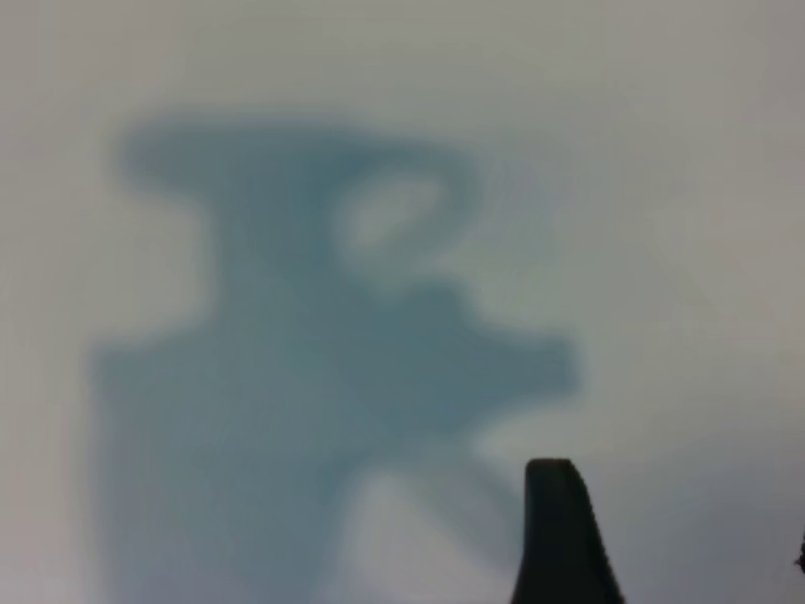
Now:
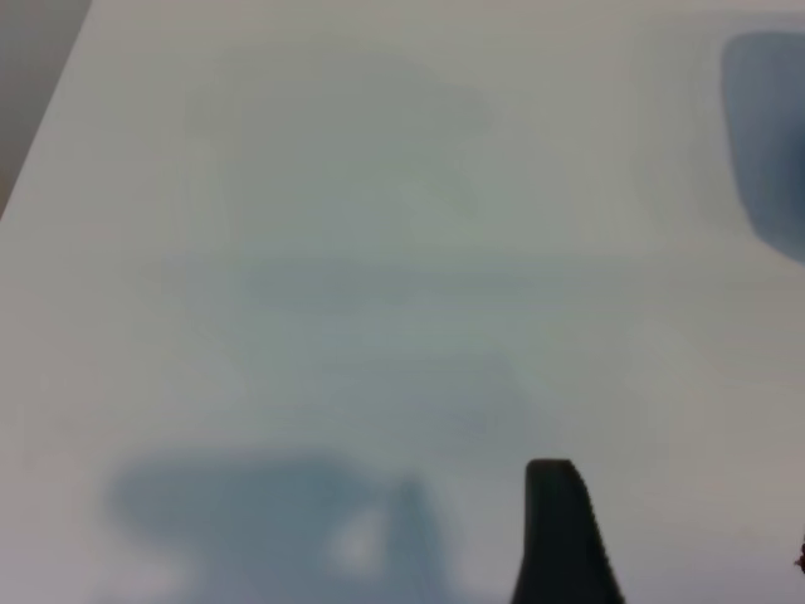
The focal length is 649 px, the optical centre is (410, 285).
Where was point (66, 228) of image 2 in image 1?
out of view
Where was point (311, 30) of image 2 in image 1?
out of view
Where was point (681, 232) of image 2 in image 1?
[766, 48]
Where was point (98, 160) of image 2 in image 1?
out of view
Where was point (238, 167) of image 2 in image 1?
out of view
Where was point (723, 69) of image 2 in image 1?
out of view
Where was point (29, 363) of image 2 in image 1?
out of view
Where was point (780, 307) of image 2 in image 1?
out of view
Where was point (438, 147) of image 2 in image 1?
out of view
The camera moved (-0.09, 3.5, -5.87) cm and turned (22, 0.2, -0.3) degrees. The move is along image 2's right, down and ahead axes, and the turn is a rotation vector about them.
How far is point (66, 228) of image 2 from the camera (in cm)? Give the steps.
In image 1: out of view, so can't triangulate
Depth by eye ≈ 29.7 cm
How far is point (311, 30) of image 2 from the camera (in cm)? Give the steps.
In image 1: out of view, so can't triangulate
Depth by eye ≈ 36.0 cm
